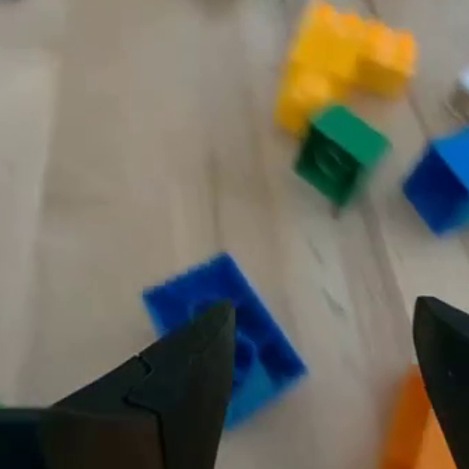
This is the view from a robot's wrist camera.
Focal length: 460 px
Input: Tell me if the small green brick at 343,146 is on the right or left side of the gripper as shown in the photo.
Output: right
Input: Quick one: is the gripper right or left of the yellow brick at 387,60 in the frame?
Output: left
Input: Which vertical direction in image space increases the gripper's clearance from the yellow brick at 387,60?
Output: down
